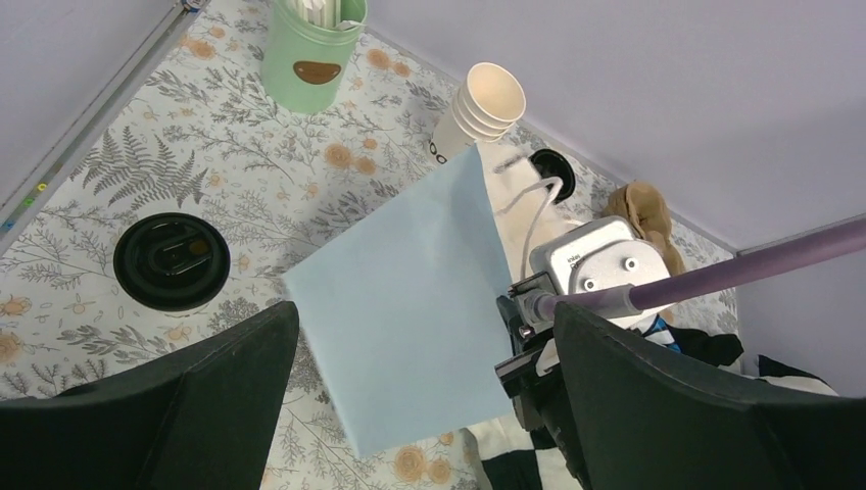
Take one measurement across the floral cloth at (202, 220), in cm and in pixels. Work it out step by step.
Actual size ≈ 25.8 cm
Opposite edges: (102, 138), (280, 284)
Size in the image = √((280 - 102)² + (284 - 138)²) = 230 px
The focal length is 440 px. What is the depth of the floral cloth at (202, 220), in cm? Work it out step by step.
Distance = focal length · actual size / size in the image = 440 · 25.8 / 230 = 49.4 cm
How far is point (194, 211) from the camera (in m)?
0.51
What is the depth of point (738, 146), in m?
0.76
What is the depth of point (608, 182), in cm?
86.3
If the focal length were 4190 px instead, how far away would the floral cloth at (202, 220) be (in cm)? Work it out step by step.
Distance = focal length · actual size / size in the image = 4190 · 25.8 / 230 = 470.0 cm
